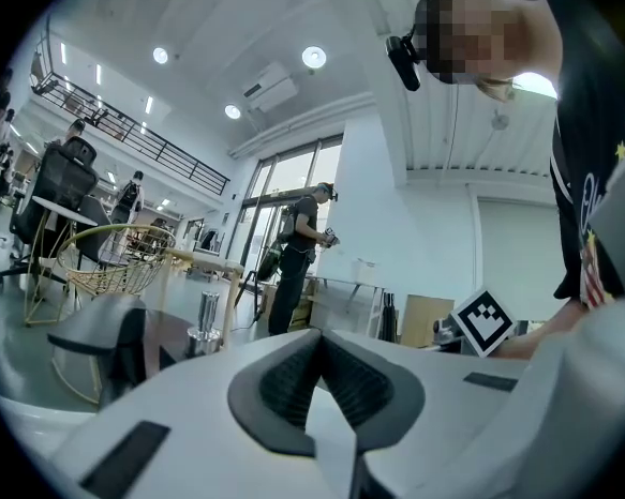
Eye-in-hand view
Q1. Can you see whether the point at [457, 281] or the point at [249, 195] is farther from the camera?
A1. point at [249, 195]

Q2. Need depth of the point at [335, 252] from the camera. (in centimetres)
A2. 261

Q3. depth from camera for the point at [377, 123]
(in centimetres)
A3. 285

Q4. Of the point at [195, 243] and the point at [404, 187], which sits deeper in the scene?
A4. point at [195, 243]

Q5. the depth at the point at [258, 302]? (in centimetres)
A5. 226

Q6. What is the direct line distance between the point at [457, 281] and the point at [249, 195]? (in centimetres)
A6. 584

